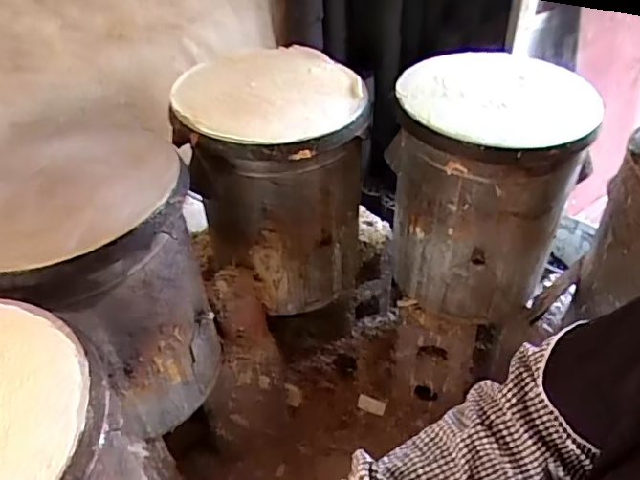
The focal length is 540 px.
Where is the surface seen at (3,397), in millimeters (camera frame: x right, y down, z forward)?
(-342, 170, 592)

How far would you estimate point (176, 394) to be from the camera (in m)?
1.05

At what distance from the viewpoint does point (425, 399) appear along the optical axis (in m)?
1.49

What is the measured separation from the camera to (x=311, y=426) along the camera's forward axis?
144.0cm

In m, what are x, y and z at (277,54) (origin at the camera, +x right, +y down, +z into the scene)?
(-0.091, -0.400, 1.166)

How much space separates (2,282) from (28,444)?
27.3 cm

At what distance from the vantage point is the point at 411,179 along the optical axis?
1101 mm

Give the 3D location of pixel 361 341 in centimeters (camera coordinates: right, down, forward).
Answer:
(12.7, 31.4, 165.2)

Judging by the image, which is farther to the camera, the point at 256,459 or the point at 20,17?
the point at 256,459

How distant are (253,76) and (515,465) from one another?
88.3 centimetres

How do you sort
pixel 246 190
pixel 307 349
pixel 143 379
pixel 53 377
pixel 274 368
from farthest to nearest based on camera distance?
pixel 307 349 > pixel 274 368 > pixel 246 190 > pixel 143 379 > pixel 53 377

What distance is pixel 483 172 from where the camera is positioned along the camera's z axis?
999 millimetres

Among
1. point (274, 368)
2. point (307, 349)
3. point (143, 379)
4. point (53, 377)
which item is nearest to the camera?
point (53, 377)

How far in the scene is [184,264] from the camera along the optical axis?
0.96 m

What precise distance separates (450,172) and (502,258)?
0.778 feet

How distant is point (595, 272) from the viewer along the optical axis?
1070mm

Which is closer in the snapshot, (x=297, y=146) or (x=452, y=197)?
(x=297, y=146)

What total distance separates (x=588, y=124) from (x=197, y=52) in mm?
912

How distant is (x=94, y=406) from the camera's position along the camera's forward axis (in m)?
0.59

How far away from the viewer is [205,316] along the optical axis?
1057 mm

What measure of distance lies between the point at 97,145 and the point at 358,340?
3.215 ft

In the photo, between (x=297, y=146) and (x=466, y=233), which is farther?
(x=466, y=233)

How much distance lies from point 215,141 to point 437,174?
0.43 metres
